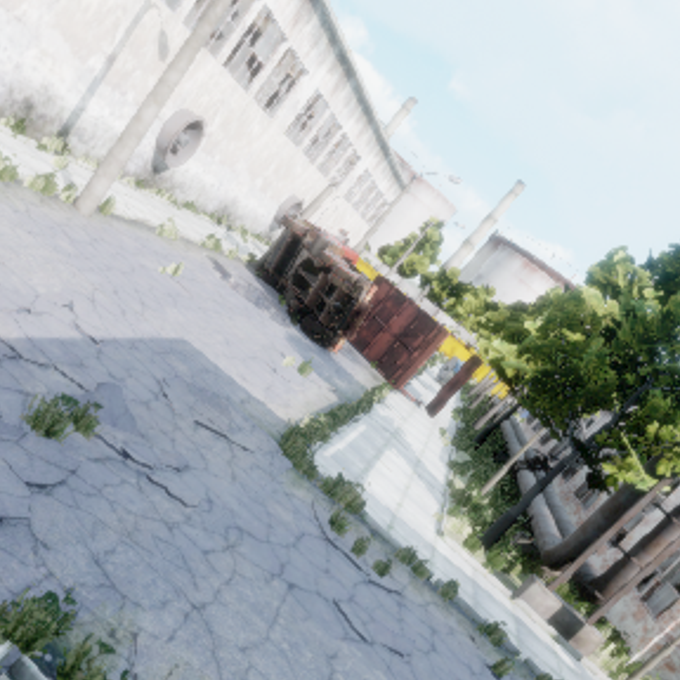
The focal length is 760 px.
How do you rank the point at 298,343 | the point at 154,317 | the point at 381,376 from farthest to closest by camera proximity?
the point at 381,376
the point at 298,343
the point at 154,317

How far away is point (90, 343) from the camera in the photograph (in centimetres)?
1095

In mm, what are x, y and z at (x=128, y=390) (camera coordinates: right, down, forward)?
(-3042, 744, 10424)

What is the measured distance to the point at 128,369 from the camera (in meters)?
11.2

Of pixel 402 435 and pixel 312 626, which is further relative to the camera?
pixel 402 435

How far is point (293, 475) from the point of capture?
12.5m

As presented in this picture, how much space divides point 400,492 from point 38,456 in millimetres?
11049

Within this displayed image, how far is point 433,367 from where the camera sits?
60969 millimetres

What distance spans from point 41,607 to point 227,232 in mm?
34718

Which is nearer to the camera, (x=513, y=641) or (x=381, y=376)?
(x=513, y=641)

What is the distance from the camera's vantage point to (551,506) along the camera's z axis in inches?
979

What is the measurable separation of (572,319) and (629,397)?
2819 mm

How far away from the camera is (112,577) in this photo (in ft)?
20.7

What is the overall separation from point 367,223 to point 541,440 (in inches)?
1071

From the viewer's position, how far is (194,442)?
10.5 m

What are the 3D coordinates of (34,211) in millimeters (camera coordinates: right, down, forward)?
(-6345, -2618, 15154)

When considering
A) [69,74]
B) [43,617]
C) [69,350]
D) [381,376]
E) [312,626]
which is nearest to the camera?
[43,617]

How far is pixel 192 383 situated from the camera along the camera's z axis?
41.4 feet

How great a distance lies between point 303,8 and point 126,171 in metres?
9.95

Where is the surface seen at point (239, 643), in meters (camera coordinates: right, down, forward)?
(-0.97, 2.92, 6.91)

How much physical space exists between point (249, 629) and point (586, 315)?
24951 mm

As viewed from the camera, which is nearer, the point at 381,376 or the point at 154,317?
the point at 154,317

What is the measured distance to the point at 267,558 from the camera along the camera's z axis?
901 centimetres
